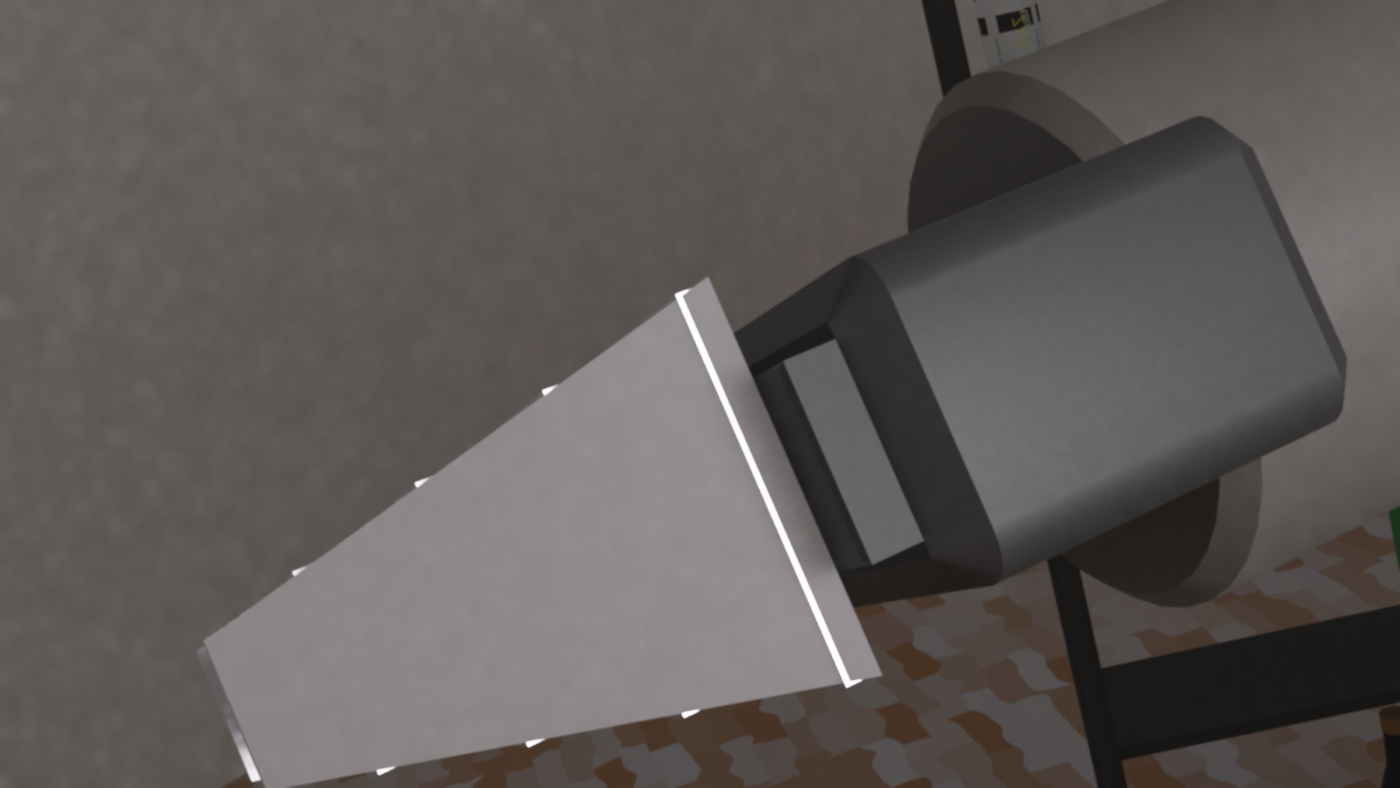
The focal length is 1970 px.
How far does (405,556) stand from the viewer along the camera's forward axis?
6.94 inches

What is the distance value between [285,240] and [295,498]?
42.9 cm

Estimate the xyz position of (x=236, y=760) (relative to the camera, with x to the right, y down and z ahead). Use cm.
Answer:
(-75.9, 60.0, 323.0)

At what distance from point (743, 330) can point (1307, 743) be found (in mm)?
2412

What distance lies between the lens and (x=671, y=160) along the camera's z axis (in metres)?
3.796

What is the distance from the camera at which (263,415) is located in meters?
3.246

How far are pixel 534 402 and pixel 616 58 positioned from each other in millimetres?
3589

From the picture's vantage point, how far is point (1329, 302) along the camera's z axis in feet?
0.659

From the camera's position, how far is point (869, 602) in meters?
0.193

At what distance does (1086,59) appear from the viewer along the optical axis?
0.705 ft

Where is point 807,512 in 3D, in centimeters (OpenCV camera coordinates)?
(0.9, 1.0, 16.8)

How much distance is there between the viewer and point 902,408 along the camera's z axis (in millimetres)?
163

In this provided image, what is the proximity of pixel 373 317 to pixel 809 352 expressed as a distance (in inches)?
128.58

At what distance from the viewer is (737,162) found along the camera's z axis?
390.6 cm

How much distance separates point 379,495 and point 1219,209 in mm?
3282

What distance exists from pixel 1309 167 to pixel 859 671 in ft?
0.251

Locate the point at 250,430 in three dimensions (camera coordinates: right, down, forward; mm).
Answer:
(-736, 60, 3231)

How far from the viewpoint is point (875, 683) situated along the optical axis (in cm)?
294.9
